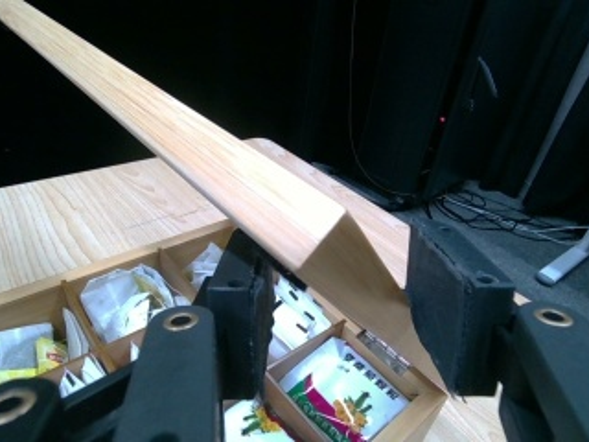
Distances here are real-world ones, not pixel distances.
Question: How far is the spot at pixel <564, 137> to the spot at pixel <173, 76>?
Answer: 171.3 centimeters.

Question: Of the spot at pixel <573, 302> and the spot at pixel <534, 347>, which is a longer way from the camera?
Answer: The spot at pixel <573, 302>.

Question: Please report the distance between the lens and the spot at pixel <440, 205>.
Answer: 200.6 centimeters.

